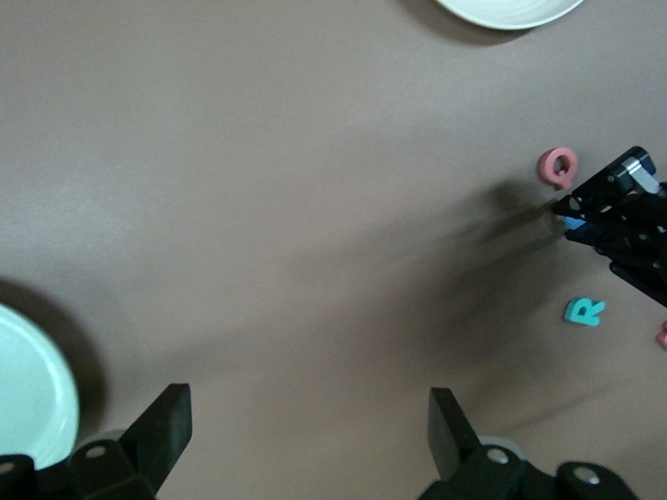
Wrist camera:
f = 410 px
The spot at pixel <83, 152> and the spot at pixel <483, 160>: which one is nearer to the camera?
spot at pixel <83, 152>
Tell me how far into the scene the spot at pixel <153, 266> sits, measured from the camera. I need it in inches. Just the number.
13.1
Work out how far the spot at pixel <91, 332> is from the camera's viewpoint. I need it in inches. Just the number.
13.2
Camera distance of the spot at pixel <430, 244> in inches? Just the number.
14.4
Let me know the depth of the spot at pixel <465, 263>. I need it in inches. Just the number.
14.8
Can you tell how far the spot at pixel <181, 197> is from the camera in inches? Just the number.
12.9
